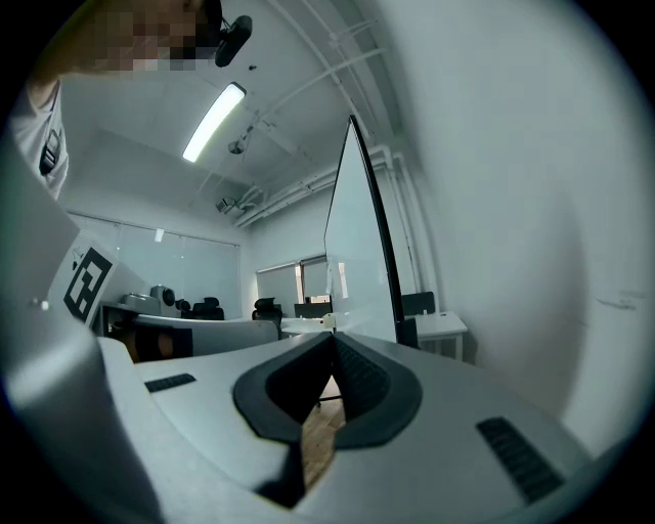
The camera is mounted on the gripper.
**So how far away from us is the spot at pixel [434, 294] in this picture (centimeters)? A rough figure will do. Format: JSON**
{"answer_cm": 151}

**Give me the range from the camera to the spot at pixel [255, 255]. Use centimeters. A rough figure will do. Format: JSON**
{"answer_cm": 315}

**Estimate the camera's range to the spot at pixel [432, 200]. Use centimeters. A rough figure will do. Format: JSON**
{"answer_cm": 155}

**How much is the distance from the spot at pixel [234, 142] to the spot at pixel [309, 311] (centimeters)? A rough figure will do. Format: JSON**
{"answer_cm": 235}

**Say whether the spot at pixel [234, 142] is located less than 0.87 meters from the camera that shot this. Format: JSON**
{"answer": false}

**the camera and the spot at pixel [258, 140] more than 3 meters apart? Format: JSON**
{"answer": false}

